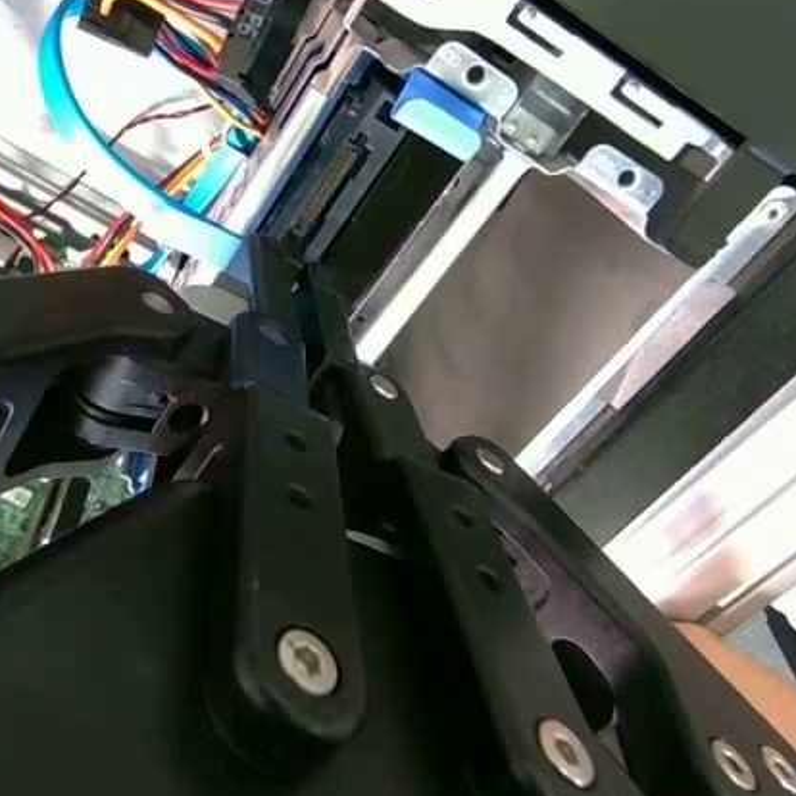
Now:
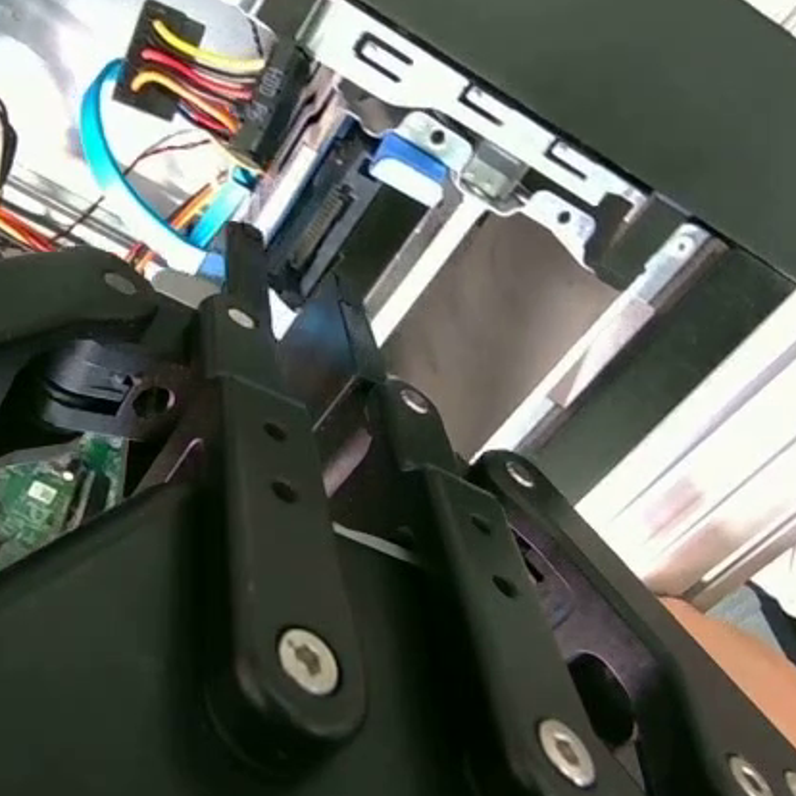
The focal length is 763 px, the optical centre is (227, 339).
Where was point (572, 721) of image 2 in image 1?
on the gripper
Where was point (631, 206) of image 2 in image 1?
[714, 162]
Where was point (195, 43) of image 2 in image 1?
out of view
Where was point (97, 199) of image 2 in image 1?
[78, 173]
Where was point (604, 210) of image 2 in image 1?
[678, 168]
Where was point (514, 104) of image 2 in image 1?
[577, 27]
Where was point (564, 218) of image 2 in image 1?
[625, 179]
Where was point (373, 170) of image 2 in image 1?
[396, 114]
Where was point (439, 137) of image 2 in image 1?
[478, 75]
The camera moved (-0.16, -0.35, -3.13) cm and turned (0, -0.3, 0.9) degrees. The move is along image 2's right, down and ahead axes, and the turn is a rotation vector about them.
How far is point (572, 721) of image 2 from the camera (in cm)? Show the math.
In image 1: it moves with the camera, so can't triangulate
Depth ≈ 7.0 cm
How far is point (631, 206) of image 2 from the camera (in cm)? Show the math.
In image 1: (714, 162)
Lens distortion: small
Corrected for the turn = (714, 162) rotated by (0, 0.3, -0.9) degrees = (717, 154)
Disparity in x = 717 - 631 = 86 px
Pixels from centre = 717 - 227 = 490 px
Depth = (focal length * move right - pixels from centre * move ahead) / disparity = (763 * (-0.16) - 490 * (-3.13)) / 86 = (-122.08 - (-1533.7)) / 86 = 1411.62 / 86 = 16.4 cm
